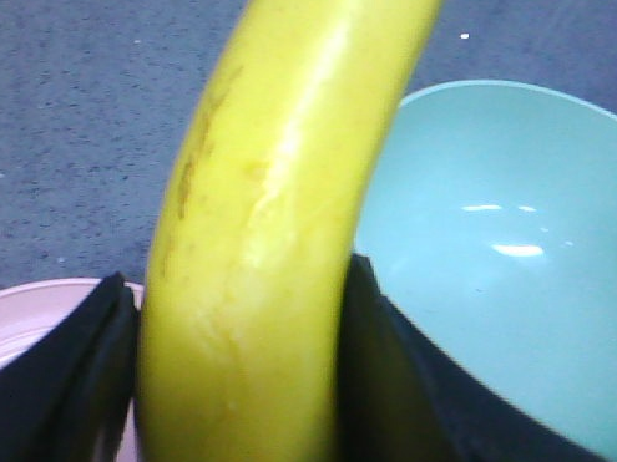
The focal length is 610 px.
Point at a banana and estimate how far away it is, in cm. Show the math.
Location: (251, 252)
Edges: (168, 187), (354, 228)
Size in pixels = √((354 - 168)² + (228 - 187)²) = 190 px
Real size ≈ 3.4 cm
Distance = focal length · real size / size in pixels = 610 · 3.4 / 190 = 10.9 cm
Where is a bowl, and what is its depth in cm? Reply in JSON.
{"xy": [502, 231], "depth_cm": 36.2}
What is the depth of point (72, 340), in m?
0.094
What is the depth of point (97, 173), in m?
0.362
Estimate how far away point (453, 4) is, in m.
0.545
